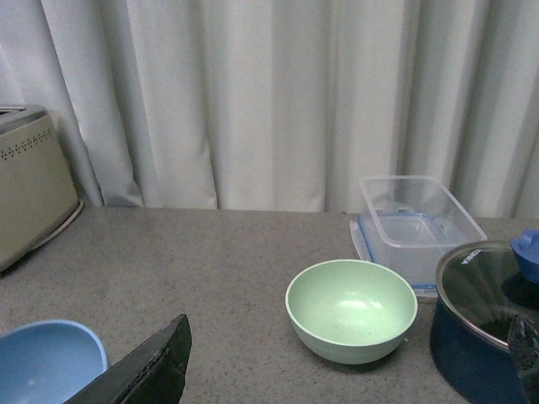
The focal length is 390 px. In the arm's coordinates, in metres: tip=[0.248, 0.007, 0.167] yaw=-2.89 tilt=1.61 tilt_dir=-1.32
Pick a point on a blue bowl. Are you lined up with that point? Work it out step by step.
Blue bowl: pixel (50, 357)
Where the gripper would land, going straight down: below the image
Offset right in the image ≈ -0.243 m
Offset up in the image ≈ 0.172 m
Image right, in the arm's axes = (cos(yaw), sin(yaw)) = (cos(-2.89), sin(-2.89)) = (-0.969, -0.249)
Image up, in the arm's axes = (-sin(yaw), cos(yaw)) = (0.249, -0.969)
Move = offset right × image right + offset up × image up = -0.243 × (-0.969, -0.249) + 0.172 × (0.249, -0.969) = (0.278, -0.106) m
Goal = tip + move = (0.248, 0.007) + (0.278, -0.106) = (0.526, -0.099) m
Distance to move = √(0.278² + (-0.106)²) = 0.298 m
Lined up (within 0.02 m)? 0.298 ≥ 0.02, so no
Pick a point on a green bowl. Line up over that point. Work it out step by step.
Green bowl: pixel (352, 309)
Where the gripper would land, going straight down: below the image
Offset right in the image ≈ 0.035 m
Offset up in the image ≈ 0.281 m
Image right, in the arm's axes = (cos(yaw), sin(yaw)) = (cos(-2.89), sin(-2.89)) = (-0.969, -0.249)
Image up, in the arm's axes = (-sin(yaw), cos(yaw)) = (0.249, -0.969)
Move = offset right × image right + offset up × image up = 0.035 × (-0.969, -0.249) + 0.281 × (0.249, -0.969) = (0.036, -0.281) m
Goal = tip + move = (0.248, 0.007) + (0.036, -0.281) = (0.284, -0.274) m
Distance to move = √(0.036² + (-0.281)²) = 0.283 m
Lined up before the move (within 0.02 m)? 0.283 ≥ 0.02, so no
